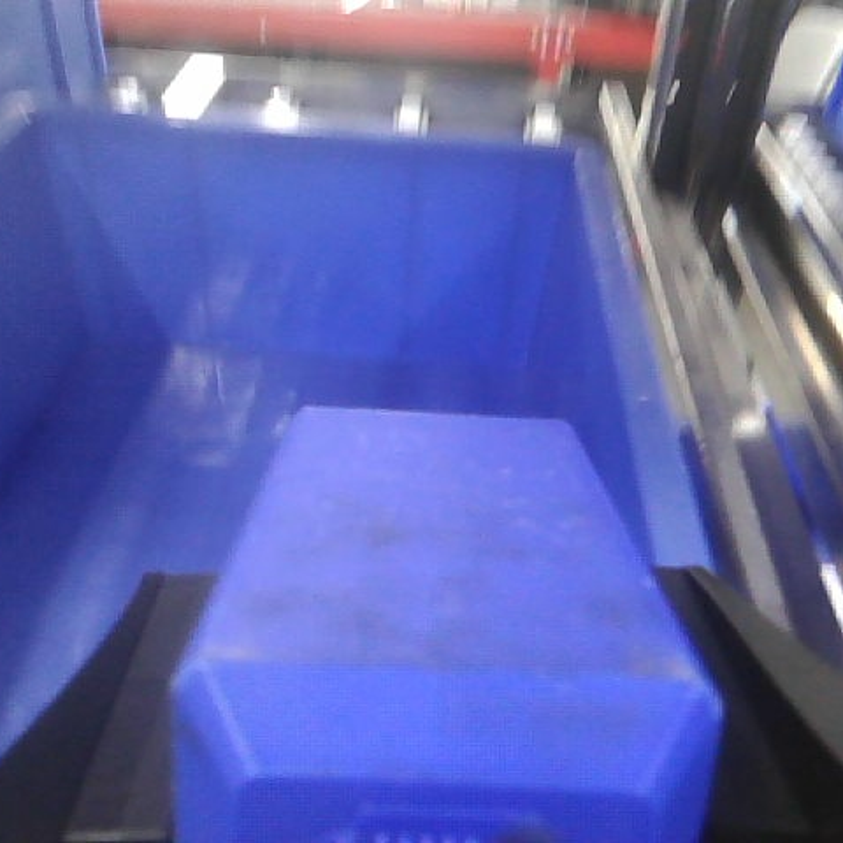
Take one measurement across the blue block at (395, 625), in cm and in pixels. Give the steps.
Physical span ≈ 4.3 cm
Endpoints: (201, 625), (677, 625)
Apparent span = 677 - 201 = 476 px
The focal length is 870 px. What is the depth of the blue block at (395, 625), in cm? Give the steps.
Distance from the camera = focal length · physical span / apparent span = 870 · 4.3 / 476 = 7.9 cm
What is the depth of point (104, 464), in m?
0.518
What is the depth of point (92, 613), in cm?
43.9
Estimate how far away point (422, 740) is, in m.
0.065
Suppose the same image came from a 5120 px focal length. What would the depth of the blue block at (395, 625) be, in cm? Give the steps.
Distance from the camera = focal length · physical span / apparent span = 5120 · 4.3 / 476 = 46.3 cm
